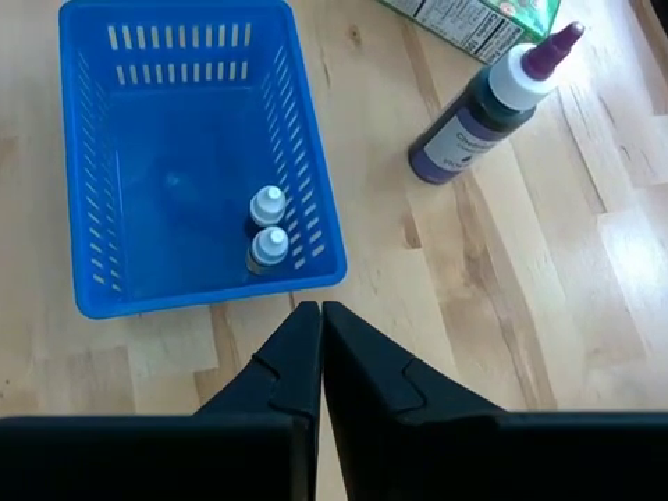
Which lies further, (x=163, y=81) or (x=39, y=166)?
(x=163, y=81)

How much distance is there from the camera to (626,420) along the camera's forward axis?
0.125 feet

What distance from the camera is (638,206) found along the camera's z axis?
0.339 metres

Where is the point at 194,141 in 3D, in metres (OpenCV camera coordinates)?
(-0.082, -0.064, 0.257)

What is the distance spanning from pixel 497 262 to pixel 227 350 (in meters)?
0.174

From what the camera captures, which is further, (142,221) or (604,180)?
(604,180)

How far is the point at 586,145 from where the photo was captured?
1.122 ft

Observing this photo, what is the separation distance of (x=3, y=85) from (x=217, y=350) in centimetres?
19.2

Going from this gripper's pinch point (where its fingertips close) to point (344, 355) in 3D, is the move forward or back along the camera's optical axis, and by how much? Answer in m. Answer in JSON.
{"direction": "back", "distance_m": 0.028}

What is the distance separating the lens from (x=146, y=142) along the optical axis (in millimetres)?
249

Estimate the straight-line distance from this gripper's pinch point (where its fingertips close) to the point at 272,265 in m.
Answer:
0.113

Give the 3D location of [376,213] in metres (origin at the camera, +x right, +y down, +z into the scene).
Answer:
(0.025, -0.022, 0.279)

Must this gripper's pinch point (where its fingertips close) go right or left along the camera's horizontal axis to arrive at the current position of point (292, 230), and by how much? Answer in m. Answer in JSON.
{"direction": "left", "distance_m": 0.021}

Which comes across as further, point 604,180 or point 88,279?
point 604,180

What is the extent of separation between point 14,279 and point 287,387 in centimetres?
21.2

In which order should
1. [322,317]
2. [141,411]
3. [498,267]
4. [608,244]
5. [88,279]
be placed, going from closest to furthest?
[322,317] < [88,279] < [141,411] < [498,267] < [608,244]

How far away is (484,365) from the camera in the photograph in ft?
0.893

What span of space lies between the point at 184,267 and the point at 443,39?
24.5 cm

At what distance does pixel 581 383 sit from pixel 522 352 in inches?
1.61

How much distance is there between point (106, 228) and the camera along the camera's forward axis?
0.679ft

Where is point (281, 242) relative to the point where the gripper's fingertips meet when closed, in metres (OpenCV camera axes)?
(-0.024, -0.021, 0.100)

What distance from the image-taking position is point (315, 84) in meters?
0.293

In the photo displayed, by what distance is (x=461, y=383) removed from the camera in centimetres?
26.5

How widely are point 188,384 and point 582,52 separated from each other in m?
0.375

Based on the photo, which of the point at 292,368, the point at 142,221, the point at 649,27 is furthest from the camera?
the point at 649,27

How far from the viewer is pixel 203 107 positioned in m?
0.264

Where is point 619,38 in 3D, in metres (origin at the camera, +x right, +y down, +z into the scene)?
(0.229, -0.171, 0.385)
